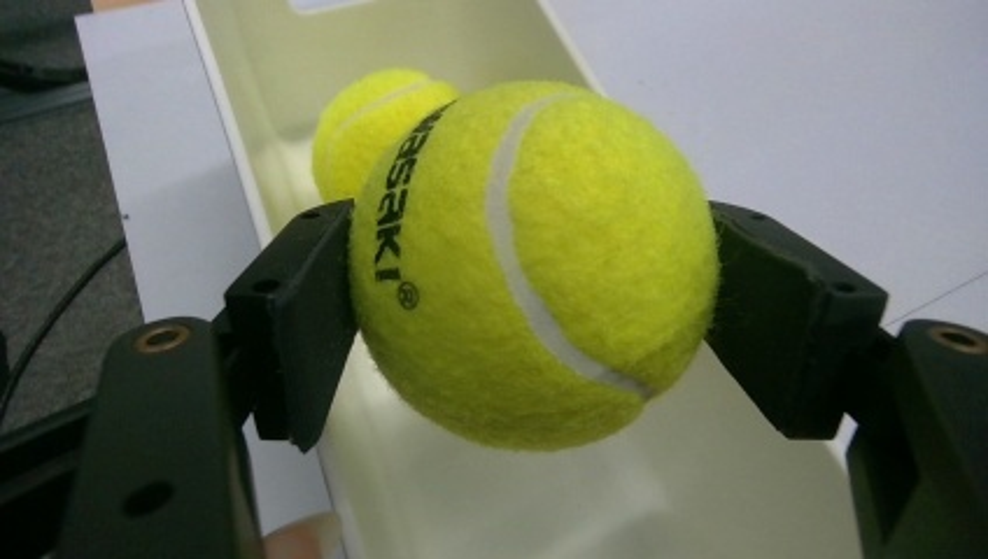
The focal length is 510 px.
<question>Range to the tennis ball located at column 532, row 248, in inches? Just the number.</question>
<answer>2.9</answer>
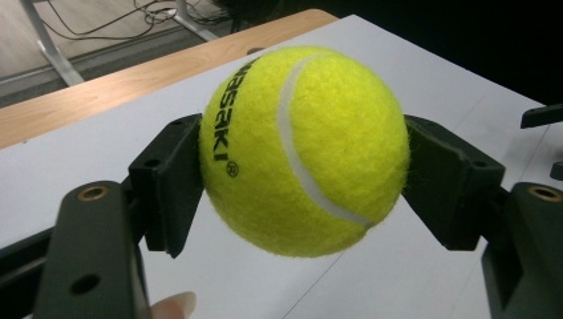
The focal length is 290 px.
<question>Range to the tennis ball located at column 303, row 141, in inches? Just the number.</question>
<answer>2.9</answer>
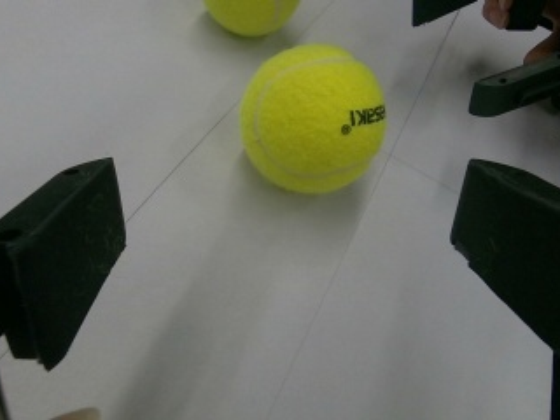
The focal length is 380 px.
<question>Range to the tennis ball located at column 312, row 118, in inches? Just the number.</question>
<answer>5.7</answer>
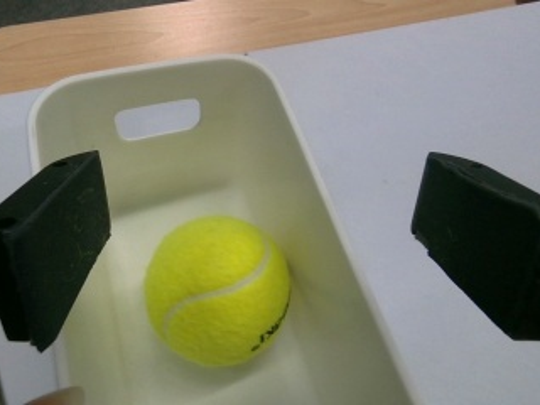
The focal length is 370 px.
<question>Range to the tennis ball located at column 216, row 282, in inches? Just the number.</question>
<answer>5.8</answer>
